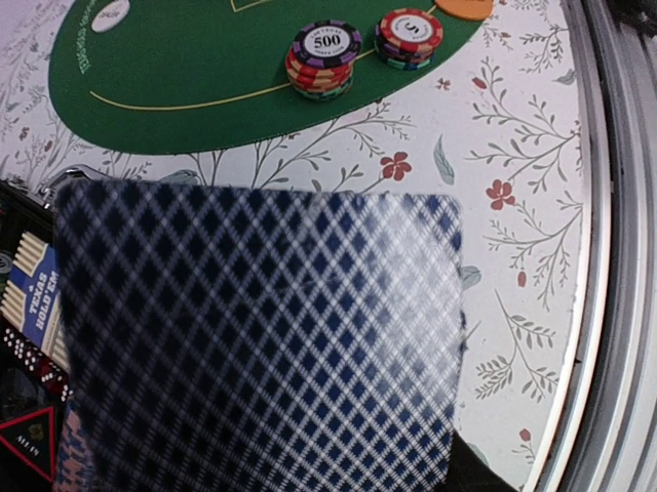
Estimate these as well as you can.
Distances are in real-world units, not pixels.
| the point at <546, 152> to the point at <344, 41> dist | 14.0 centimetres. |
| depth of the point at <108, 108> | 23.0 centimetres. |
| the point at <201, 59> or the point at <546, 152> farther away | The point at <201, 59>. |
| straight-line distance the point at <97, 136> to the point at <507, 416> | 33.4 centimetres. |
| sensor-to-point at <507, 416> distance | 15.3 centimetres. |
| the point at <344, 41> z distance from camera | 17.9 centimetres. |
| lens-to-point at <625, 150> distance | 18.8 centimetres. |
